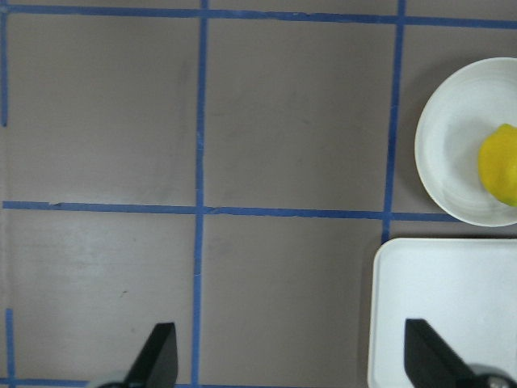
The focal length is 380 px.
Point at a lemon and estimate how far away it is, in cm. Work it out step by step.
Pixel: (498, 151)
Opposite edges: (497, 128), (497, 199)
Apparent size = 199 − 128 = 71 px
Actual size ≈ 8.2 cm
Depth = focal length × actual size ÷ apparent size = 380 × 8.2 ÷ 71 = 43.9 cm
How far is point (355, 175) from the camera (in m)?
0.474
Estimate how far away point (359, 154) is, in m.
0.471
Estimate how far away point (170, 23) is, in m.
0.453
